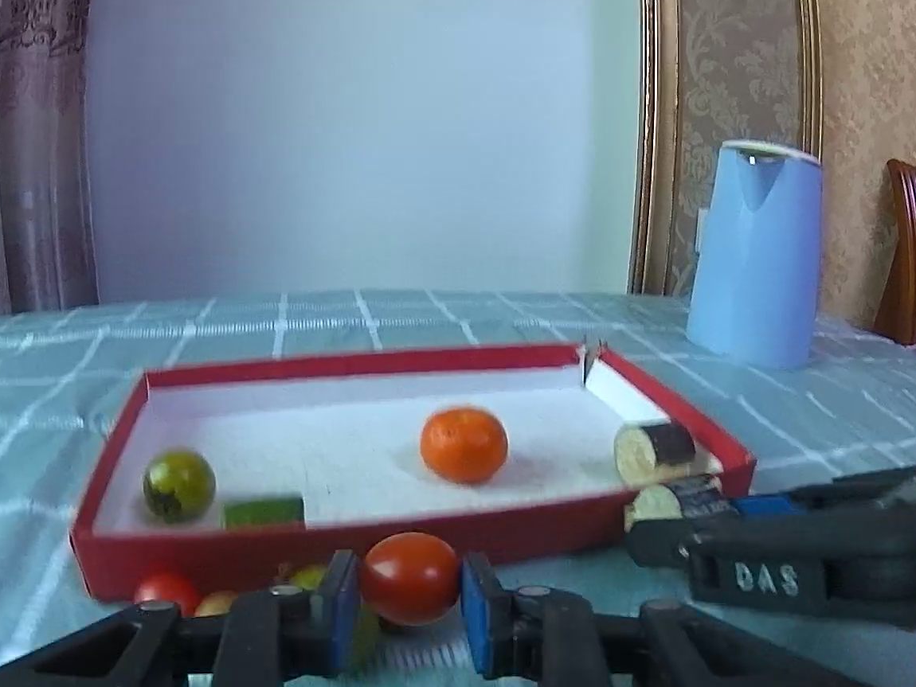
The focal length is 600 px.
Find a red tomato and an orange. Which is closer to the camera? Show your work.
Red tomato: at (410, 578), depth ≈ 14.0 cm
Orange: at (463, 444), depth ≈ 29.4 cm
Compare the depths: 14.0 < 29.4
Answer: red tomato
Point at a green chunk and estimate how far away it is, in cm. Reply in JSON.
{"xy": [264, 512], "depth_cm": 22.0}
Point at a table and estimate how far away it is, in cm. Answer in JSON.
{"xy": [32, 411], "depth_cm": 37.0}
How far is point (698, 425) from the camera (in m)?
0.317
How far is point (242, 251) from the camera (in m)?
1.238
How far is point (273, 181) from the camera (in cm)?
117.4
